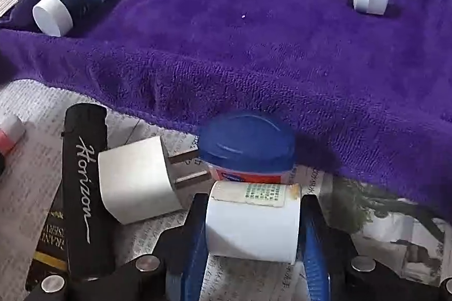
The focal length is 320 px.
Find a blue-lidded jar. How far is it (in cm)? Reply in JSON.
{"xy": [246, 145], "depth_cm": 10.8}
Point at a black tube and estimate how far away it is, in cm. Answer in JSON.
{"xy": [83, 184], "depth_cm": 11.5}
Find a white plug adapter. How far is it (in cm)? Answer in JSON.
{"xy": [135, 179], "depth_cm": 11.1}
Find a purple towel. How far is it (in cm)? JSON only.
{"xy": [275, 50], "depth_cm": 18.3}
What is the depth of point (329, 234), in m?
0.091
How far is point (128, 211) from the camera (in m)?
0.114
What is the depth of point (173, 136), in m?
0.153
